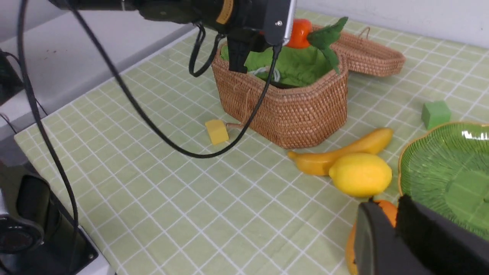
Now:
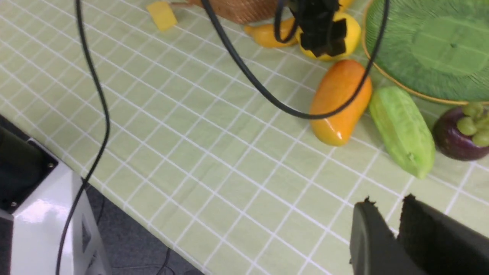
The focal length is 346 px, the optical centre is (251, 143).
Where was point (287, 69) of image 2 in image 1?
[324, 198]
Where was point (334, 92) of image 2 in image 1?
hidden
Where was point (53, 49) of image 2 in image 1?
[117, 146]
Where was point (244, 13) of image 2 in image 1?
[289, 140]
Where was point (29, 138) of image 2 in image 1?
[77, 225]
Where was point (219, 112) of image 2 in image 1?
[256, 229]
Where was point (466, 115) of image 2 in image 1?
out of view
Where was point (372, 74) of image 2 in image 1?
hidden
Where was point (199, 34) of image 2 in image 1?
[247, 152]
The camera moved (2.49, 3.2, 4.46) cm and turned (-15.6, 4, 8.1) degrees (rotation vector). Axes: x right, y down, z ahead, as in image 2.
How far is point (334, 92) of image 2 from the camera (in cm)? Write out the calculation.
Same point in image 1: hidden, so can't triangulate
Depth ≈ 41.7 cm
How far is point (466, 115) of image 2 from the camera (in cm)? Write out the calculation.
Same point in image 1: out of view, so can't triangulate
Depth ≈ 37.1 cm
